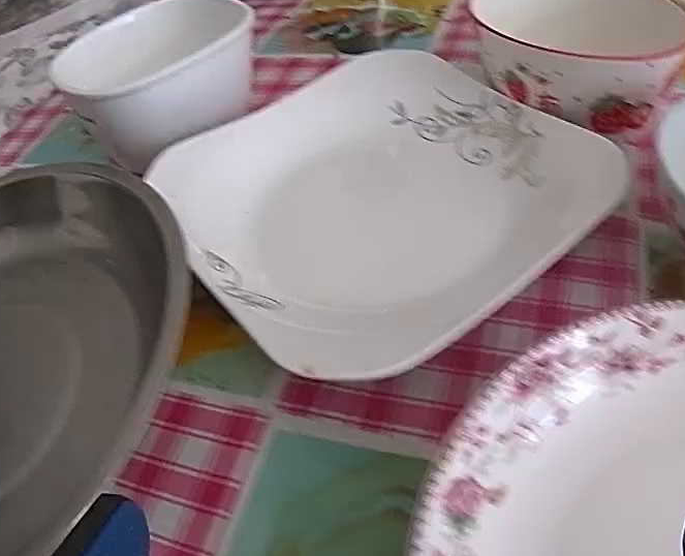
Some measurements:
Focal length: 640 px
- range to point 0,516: 0.203 m.
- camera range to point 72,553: 0.083 m.
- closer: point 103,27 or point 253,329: Point 253,329.
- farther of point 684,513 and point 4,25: Point 4,25.
